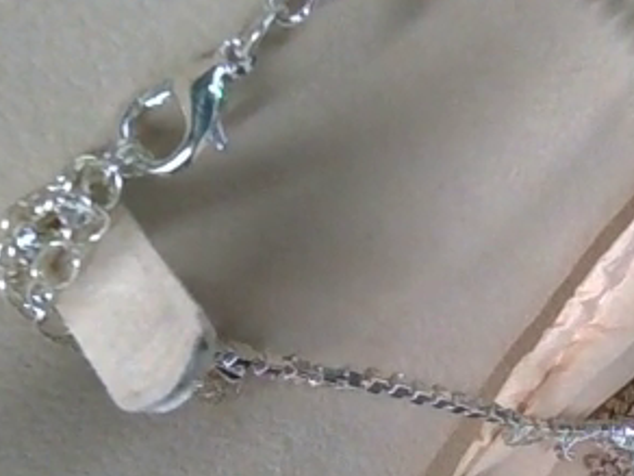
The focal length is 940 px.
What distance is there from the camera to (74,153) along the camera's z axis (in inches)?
2.91

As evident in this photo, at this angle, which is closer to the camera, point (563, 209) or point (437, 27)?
point (437, 27)

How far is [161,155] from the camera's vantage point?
0.253 ft

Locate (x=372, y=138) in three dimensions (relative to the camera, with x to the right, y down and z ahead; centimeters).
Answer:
(0.6, -0.9, 9.0)

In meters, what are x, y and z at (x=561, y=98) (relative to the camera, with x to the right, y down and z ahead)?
(0.027, -0.015, 0.101)

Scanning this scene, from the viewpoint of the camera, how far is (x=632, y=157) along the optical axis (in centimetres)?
11.7

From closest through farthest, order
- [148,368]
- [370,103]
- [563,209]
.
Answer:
[148,368] → [370,103] → [563,209]

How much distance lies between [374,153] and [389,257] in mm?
15

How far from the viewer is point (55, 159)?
0.241 ft

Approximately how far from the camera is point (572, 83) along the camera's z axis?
0.101m

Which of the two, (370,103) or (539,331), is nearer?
(370,103)

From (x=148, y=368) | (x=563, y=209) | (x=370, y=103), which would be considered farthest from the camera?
(x=563, y=209)

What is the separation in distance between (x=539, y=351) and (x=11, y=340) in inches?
3.03

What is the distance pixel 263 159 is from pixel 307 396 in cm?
3.8

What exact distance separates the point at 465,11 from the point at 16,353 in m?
0.048

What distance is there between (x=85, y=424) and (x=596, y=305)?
2.91 inches

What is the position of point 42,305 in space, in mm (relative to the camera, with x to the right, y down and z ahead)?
(-21, 6, 78)

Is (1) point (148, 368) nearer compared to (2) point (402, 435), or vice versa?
(1) point (148, 368)

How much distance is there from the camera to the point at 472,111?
0.312 ft

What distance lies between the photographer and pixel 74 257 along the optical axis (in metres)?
0.073

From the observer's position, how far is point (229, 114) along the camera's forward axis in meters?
0.078

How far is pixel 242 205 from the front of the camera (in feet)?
0.279

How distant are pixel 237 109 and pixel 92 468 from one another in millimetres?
41
